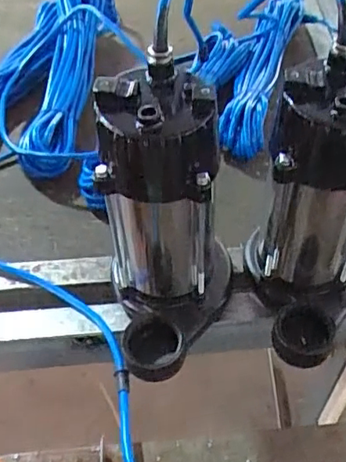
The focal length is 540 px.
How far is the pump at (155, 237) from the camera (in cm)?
44.5
